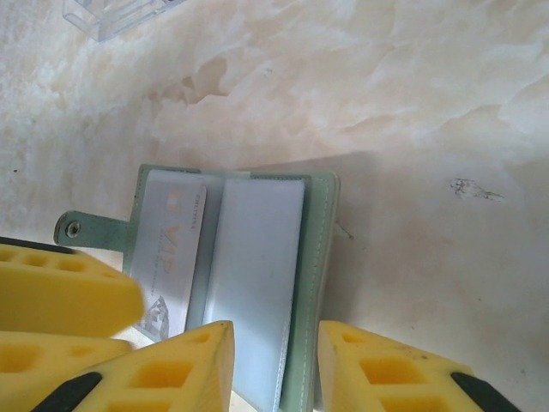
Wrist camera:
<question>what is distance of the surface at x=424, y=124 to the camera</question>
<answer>Depth: 13 centimetres.</answer>
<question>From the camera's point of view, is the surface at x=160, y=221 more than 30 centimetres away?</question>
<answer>No</answer>
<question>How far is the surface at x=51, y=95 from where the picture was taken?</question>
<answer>About 34 centimetres.</answer>
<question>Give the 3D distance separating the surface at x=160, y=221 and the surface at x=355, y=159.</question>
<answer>Best guess: 12 centimetres.</answer>
